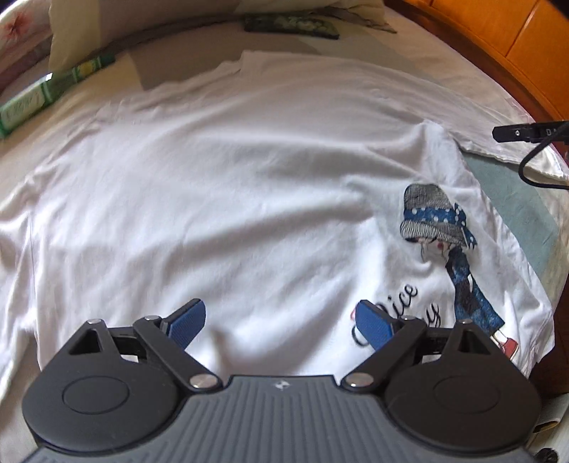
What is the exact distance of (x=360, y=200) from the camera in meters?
0.201

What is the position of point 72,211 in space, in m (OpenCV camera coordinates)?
(-0.183, -0.025, 0.177)

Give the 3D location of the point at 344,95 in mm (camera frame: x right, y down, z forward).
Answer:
(70, -161, 259)

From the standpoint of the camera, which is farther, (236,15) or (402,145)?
(236,15)

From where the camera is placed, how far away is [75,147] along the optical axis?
20.7 cm

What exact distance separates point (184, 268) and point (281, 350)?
0.083m

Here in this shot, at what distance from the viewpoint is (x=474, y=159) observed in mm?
248

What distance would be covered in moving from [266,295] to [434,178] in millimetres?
196

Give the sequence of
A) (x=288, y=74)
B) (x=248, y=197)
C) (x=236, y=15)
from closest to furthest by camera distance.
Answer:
(x=248, y=197) → (x=288, y=74) → (x=236, y=15)

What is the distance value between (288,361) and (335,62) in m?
0.348

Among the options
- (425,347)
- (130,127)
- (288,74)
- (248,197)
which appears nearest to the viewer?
(425,347)

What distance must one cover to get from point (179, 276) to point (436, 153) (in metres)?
0.270

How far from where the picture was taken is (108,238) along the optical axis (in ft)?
0.559

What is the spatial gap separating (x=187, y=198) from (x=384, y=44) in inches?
17.69

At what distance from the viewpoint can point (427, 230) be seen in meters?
0.189

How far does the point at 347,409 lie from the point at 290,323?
0.116 metres

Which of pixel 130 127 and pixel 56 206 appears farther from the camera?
pixel 130 127

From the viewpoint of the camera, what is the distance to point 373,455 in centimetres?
3.4

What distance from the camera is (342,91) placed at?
0.858 feet

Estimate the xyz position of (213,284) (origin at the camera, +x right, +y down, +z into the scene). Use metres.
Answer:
(-0.044, 0.029, 0.167)

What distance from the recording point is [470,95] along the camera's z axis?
12.70 inches

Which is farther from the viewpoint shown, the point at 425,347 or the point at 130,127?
the point at 130,127

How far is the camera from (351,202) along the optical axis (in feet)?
0.652
